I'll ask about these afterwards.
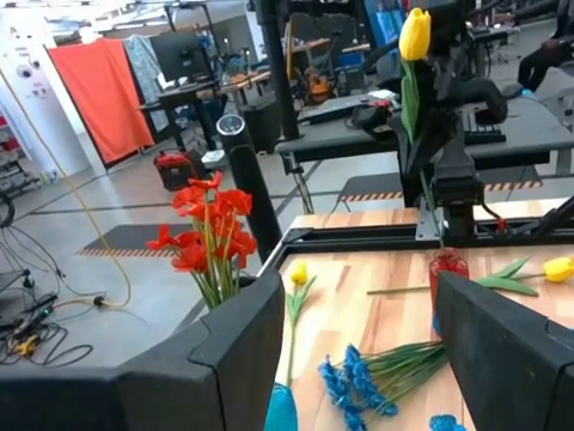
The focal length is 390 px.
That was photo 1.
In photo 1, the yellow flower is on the right.
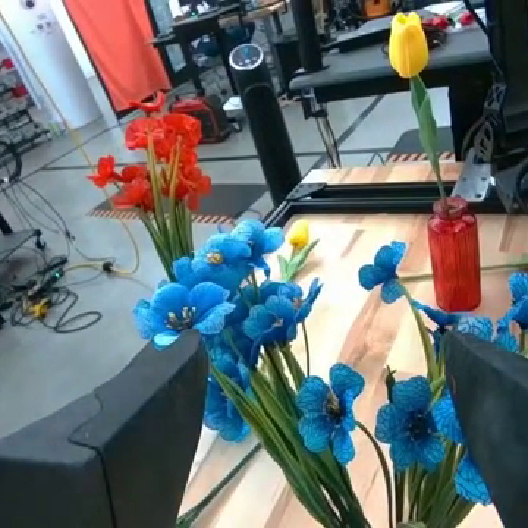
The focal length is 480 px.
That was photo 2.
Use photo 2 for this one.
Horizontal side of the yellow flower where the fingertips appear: left
